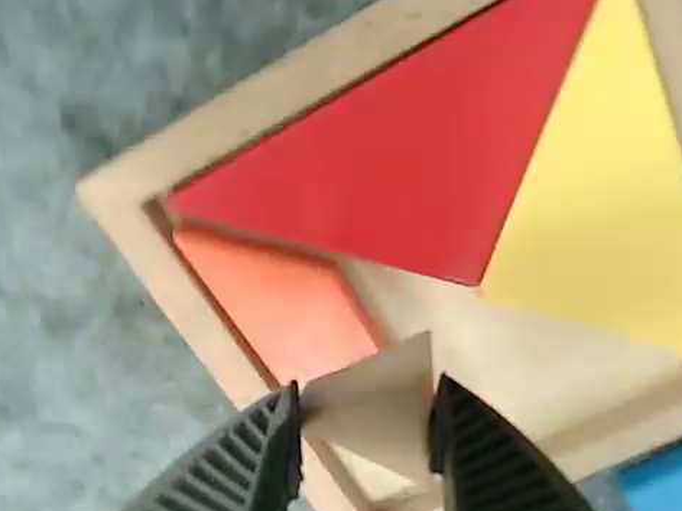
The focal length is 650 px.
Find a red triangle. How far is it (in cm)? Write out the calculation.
Location: (399, 173)
Endpoints: (376, 74), (487, 262)
Apparent size = sqrt((487 - 376)^2 + (262 - 74)^2) = 218 px
Real size ≈ 4.6 cm
Distance = focal length * real size / apparent size = 650 * 4.6 / 218 = 13.7 cm
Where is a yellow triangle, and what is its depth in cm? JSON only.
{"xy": [604, 249], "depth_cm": 14.6}
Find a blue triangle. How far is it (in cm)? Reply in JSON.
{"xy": [672, 488], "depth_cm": 17.6}
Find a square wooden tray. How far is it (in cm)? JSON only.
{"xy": [601, 400], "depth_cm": 16.9}
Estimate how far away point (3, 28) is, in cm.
13.2
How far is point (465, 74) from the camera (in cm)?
12.8
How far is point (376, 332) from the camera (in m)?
0.158
